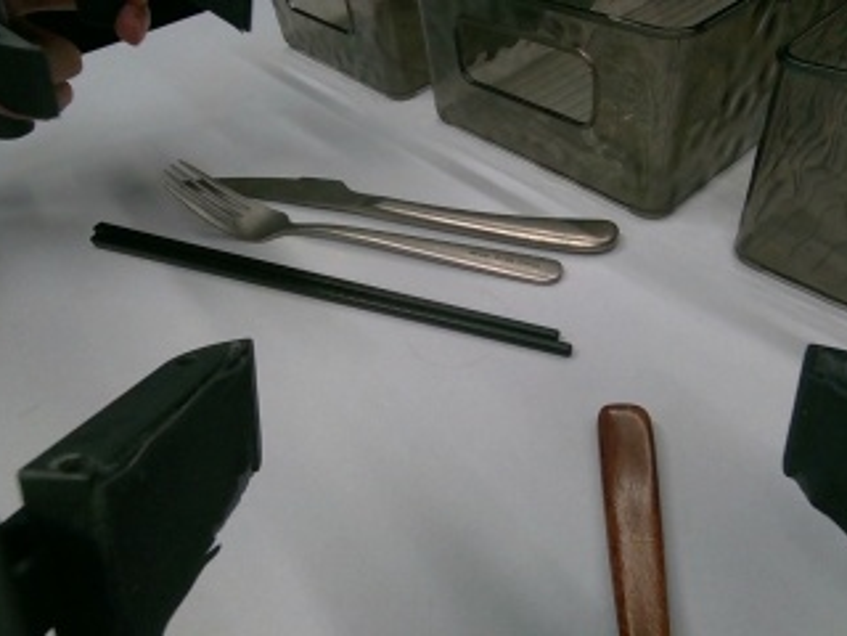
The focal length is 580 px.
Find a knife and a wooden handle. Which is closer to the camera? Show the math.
Knife: pixel (567, 234), depth ≈ 23.2 cm
Wooden handle: pixel (636, 549), depth ≈ 14.6 cm
Comparison: 14.6 < 23.2
Closer to the camera: wooden handle
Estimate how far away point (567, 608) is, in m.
0.143
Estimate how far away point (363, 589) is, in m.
0.153
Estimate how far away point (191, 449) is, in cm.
6.7
